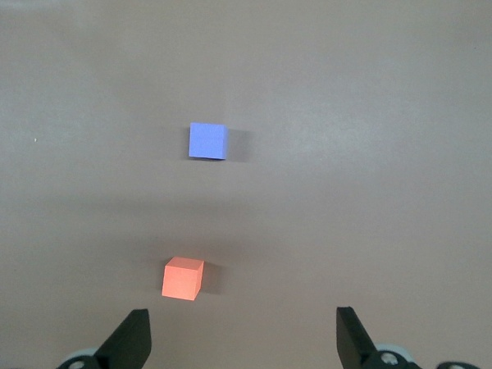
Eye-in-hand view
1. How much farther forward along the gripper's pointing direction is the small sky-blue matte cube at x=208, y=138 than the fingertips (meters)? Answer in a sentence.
In the pointing direction, the distance still to close between the jaws and the small sky-blue matte cube at x=208, y=138 is 0.415 meters.
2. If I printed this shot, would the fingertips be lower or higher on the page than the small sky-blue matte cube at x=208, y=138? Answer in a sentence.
The fingertips are lower in the shot.
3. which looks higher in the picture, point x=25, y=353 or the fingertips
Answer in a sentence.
The fingertips are higher in the picture.
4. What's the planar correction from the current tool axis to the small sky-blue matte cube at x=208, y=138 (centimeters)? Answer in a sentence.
Move the gripper 8.4 centimeters to the left and 11.7 centimeters up.
